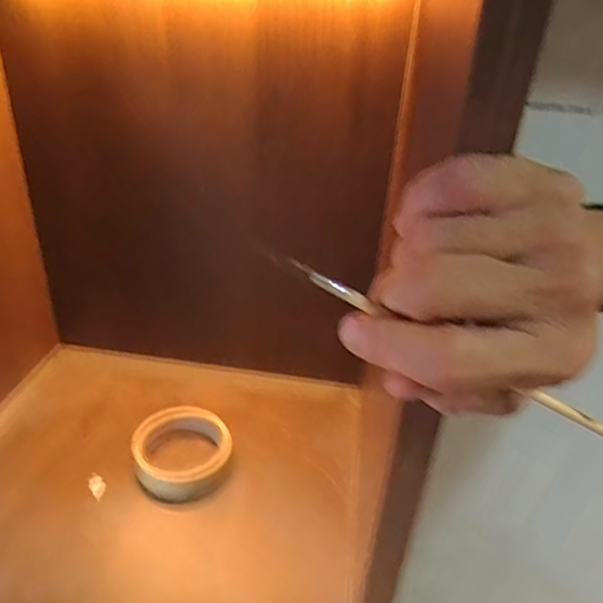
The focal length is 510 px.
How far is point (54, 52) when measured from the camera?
0.505 m

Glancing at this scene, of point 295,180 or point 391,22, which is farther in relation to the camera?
point 295,180

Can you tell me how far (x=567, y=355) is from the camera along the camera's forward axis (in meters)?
0.171

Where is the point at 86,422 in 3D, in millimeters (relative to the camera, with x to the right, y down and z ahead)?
(-238, 134, 569)

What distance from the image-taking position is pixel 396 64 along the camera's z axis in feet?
1.512

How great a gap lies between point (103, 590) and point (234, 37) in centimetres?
49.1

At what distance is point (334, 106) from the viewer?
499mm

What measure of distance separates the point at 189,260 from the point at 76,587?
1.138 ft

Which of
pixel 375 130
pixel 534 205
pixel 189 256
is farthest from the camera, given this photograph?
pixel 189 256

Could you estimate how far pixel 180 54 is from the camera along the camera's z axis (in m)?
0.489

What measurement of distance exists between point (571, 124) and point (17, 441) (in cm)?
65.0

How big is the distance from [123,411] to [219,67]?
15.14 inches

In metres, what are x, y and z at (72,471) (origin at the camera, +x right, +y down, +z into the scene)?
(-0.226, 0.168, 0.509)

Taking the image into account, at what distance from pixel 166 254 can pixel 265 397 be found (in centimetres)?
20.8

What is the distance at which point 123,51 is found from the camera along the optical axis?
49.6 centimetres

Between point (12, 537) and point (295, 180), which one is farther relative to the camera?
point (295, 180)

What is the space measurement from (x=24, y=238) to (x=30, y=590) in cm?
36.8

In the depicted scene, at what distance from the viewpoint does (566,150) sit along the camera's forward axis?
0.581 meters

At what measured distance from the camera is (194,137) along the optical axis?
0.535 metres

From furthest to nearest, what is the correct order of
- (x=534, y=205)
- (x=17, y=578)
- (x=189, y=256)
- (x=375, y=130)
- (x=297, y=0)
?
(x=189, y=256) → (x=375, y=130) → (x=297, y=0) → (x=17, y=578) → (x=534, y=205)

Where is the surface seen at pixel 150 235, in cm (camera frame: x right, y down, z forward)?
(-17.8, -7.7, 60.5)

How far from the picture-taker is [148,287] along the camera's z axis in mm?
637

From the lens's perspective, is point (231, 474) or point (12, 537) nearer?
point (12, 537)
